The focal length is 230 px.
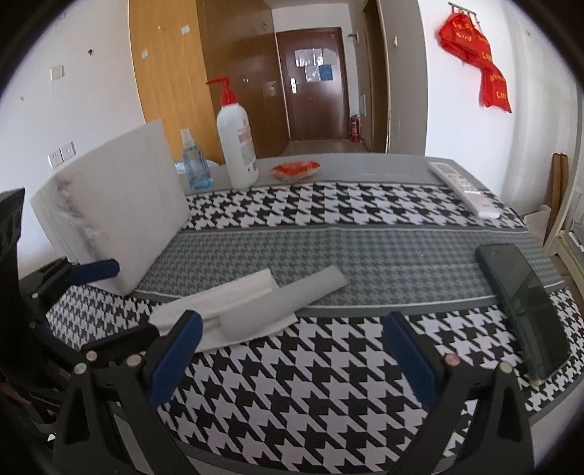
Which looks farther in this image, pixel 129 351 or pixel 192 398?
pixel 192 398

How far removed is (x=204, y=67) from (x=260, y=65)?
1.317 m

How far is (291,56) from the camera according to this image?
2547 mm

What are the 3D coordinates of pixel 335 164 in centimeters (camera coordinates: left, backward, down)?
(-8.4, -40.7, -16.3)

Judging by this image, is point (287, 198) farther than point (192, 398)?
Yes

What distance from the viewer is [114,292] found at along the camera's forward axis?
0.203 meters

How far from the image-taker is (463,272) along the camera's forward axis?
0.568 ft

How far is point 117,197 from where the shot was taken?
0.586ft

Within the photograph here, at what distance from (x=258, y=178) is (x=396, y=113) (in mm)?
1621

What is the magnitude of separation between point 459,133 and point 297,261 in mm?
1364

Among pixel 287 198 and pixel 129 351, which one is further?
pixel 287 198

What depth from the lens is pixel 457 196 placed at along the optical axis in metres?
0.280

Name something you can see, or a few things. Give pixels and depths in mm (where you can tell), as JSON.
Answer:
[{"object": "red packet", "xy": [296, 169], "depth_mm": 349}, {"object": "roll", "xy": [285, 299], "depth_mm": 171}, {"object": "white pump bottle", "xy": [237, 146], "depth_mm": 318}, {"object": "white remote", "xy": [463, 190], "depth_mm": 257}, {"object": "blue spray bottle", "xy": [195, 168], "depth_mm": 380}, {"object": "dark phone", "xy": [525, 306]}]

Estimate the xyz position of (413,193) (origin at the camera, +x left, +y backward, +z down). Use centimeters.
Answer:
(-18.3, -29.5, -8.3)

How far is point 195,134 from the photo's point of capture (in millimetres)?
1260

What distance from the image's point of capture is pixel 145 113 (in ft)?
3.731

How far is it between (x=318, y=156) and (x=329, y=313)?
37.8cm

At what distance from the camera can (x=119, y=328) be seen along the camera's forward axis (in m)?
0.170
